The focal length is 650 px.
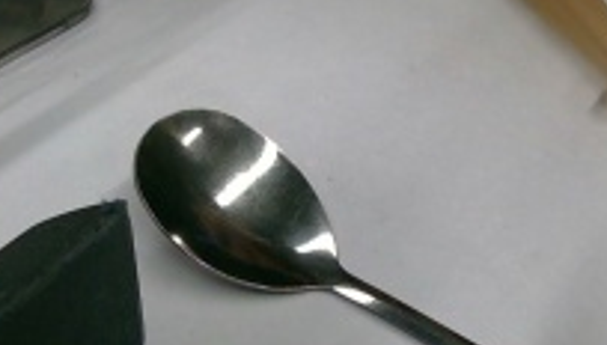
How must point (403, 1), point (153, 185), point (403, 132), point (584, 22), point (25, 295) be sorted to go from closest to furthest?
point (25, 295) < point (153, 185) < point (403, 132) < point (584, 22) < point (403, 1)

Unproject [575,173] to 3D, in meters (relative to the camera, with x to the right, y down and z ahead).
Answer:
(0.076, 0.000, 0.172)

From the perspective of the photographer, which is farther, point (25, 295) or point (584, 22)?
point (584, 22)

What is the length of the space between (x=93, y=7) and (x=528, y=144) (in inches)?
5.56

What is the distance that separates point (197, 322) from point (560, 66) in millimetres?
138

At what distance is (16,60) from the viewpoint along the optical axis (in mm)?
198

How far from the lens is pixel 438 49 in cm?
20.6

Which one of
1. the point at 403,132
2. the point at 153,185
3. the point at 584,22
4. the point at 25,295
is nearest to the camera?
the point at 25,295

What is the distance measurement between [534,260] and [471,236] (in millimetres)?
16

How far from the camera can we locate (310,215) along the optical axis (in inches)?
6.04

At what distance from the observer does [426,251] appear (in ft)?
0.51

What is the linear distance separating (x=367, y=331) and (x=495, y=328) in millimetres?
29

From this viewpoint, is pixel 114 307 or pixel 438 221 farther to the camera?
pixel 438 221

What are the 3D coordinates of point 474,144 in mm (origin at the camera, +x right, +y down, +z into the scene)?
(49, -8, 179)

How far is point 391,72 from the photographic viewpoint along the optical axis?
19.8 centimetres

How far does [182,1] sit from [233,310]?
0.377ft

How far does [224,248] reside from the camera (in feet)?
0.48

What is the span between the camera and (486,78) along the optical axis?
0.20 metres

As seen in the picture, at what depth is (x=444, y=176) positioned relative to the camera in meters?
0.17

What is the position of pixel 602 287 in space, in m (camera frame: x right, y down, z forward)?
(0.073, 0.028, 0.148)

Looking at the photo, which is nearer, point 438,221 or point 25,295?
point 25,295

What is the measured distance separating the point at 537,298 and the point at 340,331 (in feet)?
0.15

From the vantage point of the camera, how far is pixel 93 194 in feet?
0.55
